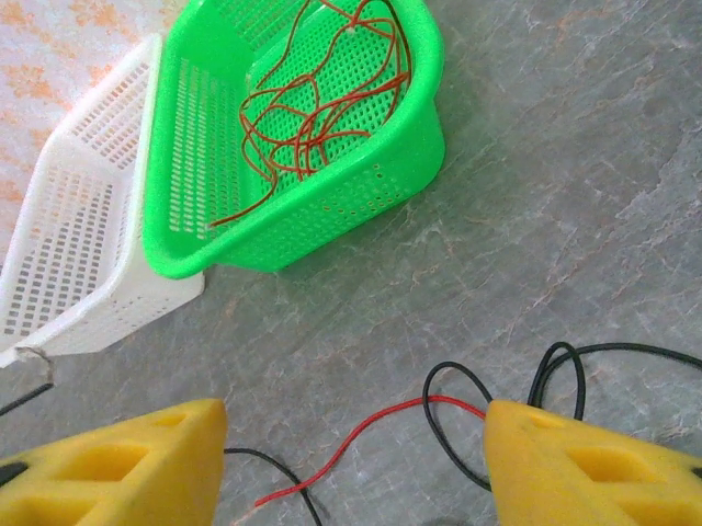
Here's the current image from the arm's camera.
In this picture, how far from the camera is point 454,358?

26.6 cm

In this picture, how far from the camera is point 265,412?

33.5 cm

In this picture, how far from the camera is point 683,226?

22.1 cm

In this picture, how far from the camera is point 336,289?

33.9 cm

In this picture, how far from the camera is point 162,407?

40.8 cm

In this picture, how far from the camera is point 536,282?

25.4 cm

